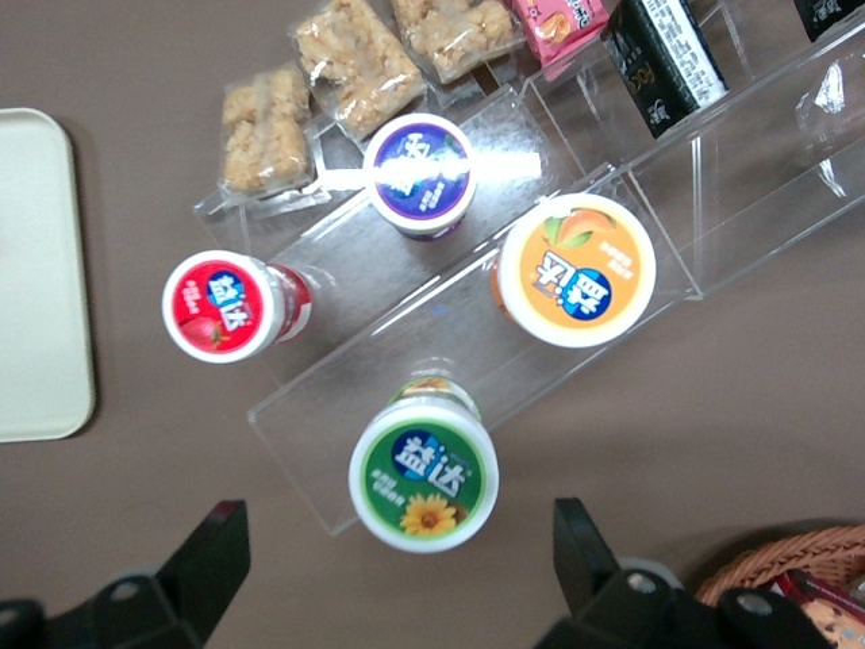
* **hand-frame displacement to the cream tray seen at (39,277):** left: 32.0 centimeters; up: 5.7 centimeters; forward: 27.8 centimeters
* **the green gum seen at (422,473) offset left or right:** right: 0.4 centimeters
